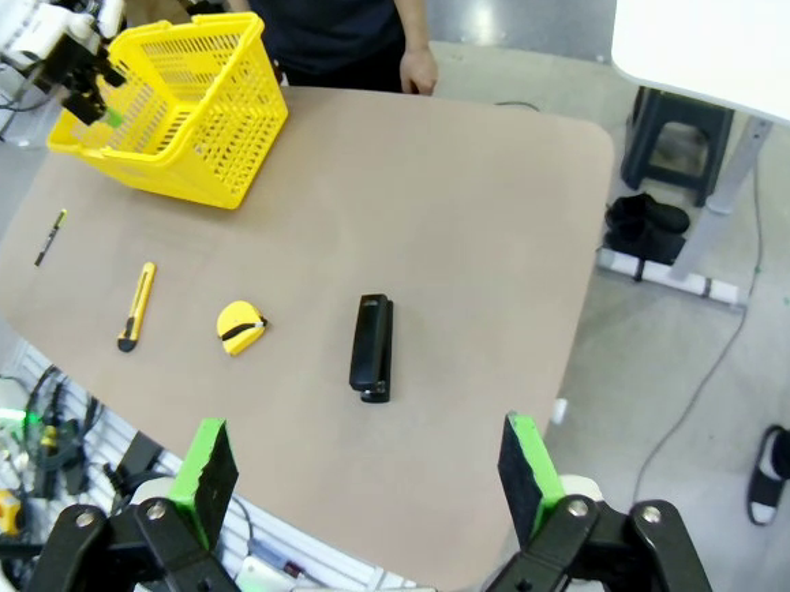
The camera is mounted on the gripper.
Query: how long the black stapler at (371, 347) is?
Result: 0.118m
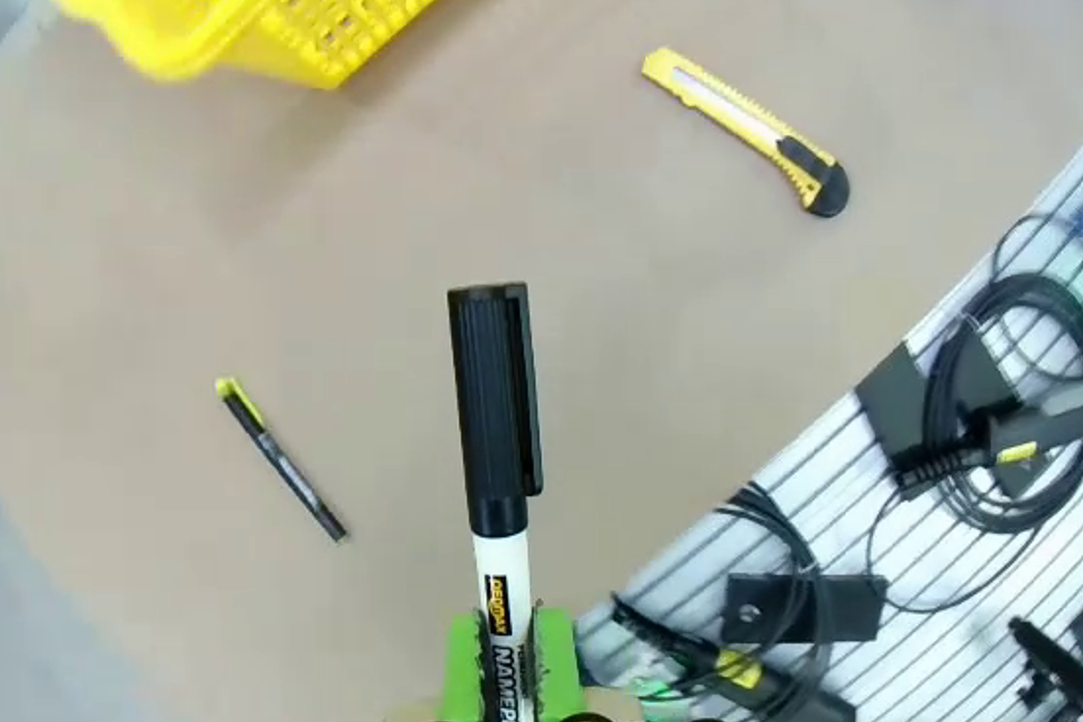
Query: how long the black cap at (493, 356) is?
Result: 0.047m
